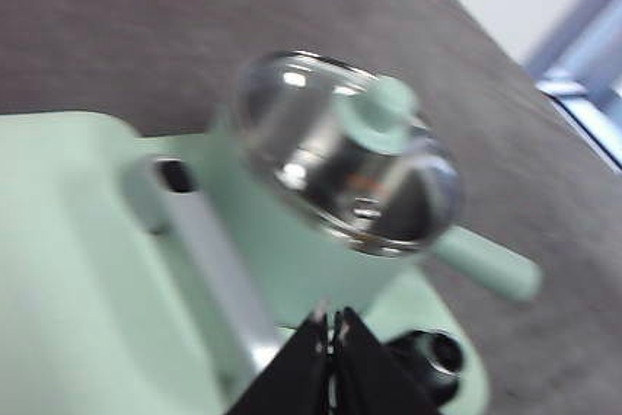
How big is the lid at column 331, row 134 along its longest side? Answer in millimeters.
155 mm

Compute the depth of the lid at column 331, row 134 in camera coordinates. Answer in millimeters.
379 mm

